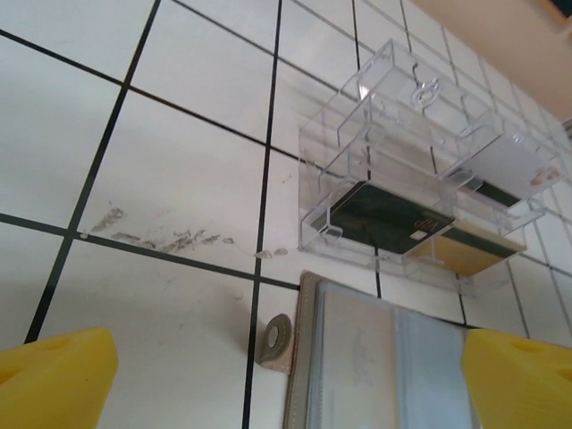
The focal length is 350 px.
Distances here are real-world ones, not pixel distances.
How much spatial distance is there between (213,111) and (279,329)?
0.150 m

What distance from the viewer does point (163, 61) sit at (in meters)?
0.235

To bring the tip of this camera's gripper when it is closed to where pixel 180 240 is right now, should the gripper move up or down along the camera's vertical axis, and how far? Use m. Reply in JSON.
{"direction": "up", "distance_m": 0.021}

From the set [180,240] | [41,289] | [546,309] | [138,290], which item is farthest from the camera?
[546,309]

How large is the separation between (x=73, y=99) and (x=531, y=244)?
1.604ft

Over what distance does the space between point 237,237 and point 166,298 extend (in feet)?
0.181

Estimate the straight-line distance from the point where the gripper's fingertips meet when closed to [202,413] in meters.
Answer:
0.099

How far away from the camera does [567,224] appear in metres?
0.522

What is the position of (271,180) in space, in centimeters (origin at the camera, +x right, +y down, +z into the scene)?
(-0.9, -2.5, 24.4)

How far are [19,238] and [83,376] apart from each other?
4.05 inches

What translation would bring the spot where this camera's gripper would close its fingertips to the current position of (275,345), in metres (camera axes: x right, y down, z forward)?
(-0.006, 0.032, 0.089)

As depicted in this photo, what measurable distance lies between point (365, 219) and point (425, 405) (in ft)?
0.414

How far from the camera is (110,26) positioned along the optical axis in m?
0.223

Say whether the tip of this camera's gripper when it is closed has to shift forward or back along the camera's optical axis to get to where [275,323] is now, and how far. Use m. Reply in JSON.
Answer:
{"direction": "forward", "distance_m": 0.096}

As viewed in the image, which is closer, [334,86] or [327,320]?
[327,320]

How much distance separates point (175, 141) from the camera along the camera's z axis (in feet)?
0.706

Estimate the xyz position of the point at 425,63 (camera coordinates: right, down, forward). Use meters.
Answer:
(0.190, -0.205, 0.471)

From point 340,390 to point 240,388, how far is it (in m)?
0.058

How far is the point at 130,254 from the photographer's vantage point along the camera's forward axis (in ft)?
0.574

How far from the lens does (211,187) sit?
216mm

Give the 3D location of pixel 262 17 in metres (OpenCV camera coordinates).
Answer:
(-0.020, -0.179, 0.316)

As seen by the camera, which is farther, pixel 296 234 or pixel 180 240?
pixel 296 234

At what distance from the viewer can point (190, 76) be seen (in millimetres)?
243

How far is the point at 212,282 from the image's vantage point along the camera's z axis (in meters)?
0.192

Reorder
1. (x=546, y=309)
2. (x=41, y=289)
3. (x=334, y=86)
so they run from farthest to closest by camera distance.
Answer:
(x=546, y=309) → (x=334, y=86) → (x=41, y=289)

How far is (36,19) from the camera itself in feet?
0.651
